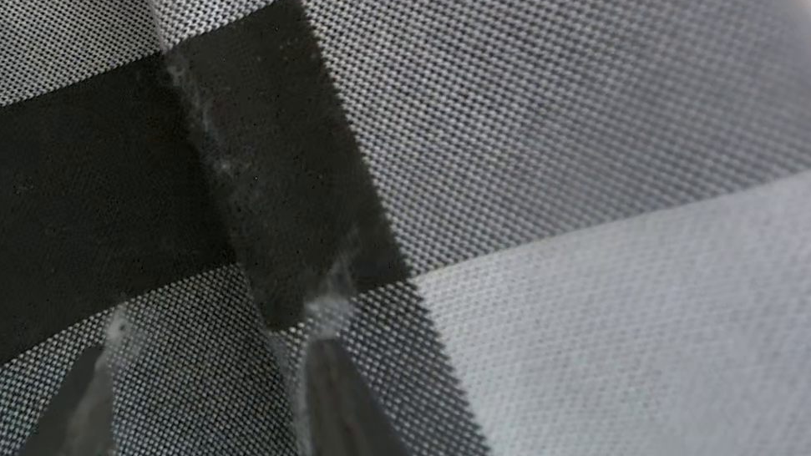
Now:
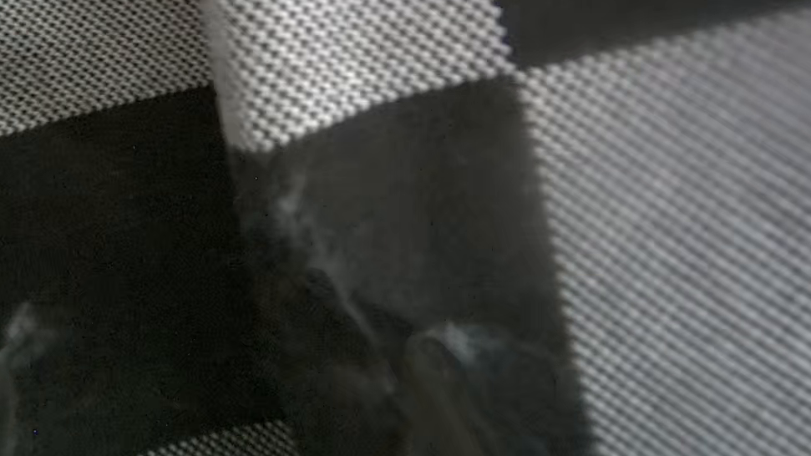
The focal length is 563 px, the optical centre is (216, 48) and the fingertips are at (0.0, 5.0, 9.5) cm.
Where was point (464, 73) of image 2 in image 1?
out of view
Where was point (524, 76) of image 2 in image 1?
out of view
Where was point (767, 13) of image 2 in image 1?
out of view
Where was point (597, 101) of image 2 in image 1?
out of view
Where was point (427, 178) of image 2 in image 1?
[265, 59]
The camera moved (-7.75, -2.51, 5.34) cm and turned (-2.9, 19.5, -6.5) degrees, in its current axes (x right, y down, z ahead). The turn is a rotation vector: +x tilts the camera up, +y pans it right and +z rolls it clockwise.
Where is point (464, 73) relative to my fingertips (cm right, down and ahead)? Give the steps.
Same point in image 1: out of view, so can't triangulate
Depth ≈ 8.9 cm
Right of the camera = (x - centre x) * depth / focal length = (464 - 216) * 8.9 / 563 = 3.9 cm
Down from the camera = (y - centre y) * depth / focal length = (73 - 48) * 8.9 / 563 = 0.4 cm
From the fingertips = (right, down, depth) - fingertips = (3.9, 0.4, 8.9) - (0.0, 5.0, 9.5) = (3.9, -4.6, -0.6) cm
Between the fingers? no
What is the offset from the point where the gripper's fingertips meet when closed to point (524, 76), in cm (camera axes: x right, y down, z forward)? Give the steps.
Same point in image 1: out of view, so can't triangulate
Depth ≈ 8.9 cm
Right of the camera = (x - centre x) * depth / focal length = (524 - 216) * 8.9 / 563 = 4.9 cm
Down from the camera = (y - centre y) * depth / focal length = (76 - 48) * 8.9 / 563 = 0.4 cm
From the fingertips = (right, down, depth) - fingertips = (4.9, 0.4, 8.9) - (0.0, 5.0, 9.5) = (4.9, -4.6, -0.6) cm
Between the fingers? no
